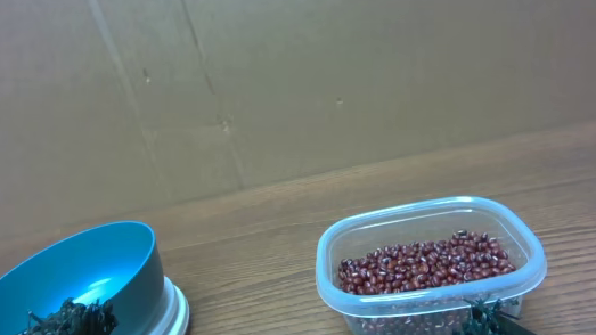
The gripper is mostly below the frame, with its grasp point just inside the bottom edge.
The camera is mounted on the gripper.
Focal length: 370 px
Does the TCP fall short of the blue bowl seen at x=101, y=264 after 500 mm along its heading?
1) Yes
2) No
2
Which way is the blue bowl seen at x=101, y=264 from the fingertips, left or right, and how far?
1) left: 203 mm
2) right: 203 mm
1
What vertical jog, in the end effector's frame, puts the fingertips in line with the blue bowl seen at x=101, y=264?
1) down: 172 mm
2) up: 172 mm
1
